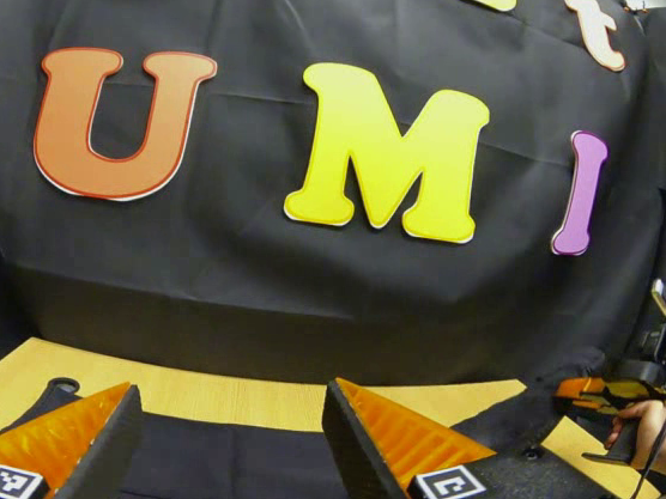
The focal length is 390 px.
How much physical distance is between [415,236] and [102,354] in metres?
0.622

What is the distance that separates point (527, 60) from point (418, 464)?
848 mm

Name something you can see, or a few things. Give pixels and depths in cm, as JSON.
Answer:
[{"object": "long legs", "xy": [235, 468], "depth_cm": 41.0}]

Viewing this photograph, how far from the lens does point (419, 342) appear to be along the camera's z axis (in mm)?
700

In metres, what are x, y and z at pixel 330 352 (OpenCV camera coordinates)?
(0.001, 0.209, 0.668)

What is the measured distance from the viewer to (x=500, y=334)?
2.434 ft

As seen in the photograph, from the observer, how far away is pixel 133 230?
534mm

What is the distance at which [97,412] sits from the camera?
0.325ft

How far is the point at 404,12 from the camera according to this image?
57.7cm

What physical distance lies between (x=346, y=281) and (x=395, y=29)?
0.514 m

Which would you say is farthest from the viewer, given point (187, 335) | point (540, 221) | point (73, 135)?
point (540, 221)

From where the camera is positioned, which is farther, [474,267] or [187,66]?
[474,267]

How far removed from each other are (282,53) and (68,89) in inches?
14.18

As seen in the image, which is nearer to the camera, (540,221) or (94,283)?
(94,283)

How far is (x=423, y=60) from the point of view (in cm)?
60.1

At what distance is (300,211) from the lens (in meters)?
0.593

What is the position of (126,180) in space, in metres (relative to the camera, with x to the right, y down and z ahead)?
(-0.313, -0.122, 0.516)

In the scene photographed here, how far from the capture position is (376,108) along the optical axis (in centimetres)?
59.3
